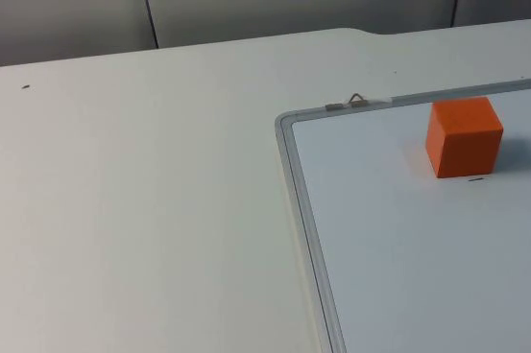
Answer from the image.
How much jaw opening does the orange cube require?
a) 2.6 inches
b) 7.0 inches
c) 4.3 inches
a

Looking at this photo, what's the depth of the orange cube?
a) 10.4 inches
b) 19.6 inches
b

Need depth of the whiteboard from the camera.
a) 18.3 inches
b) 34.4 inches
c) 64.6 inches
a

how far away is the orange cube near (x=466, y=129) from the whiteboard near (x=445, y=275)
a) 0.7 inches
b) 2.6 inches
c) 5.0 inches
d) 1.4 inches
c

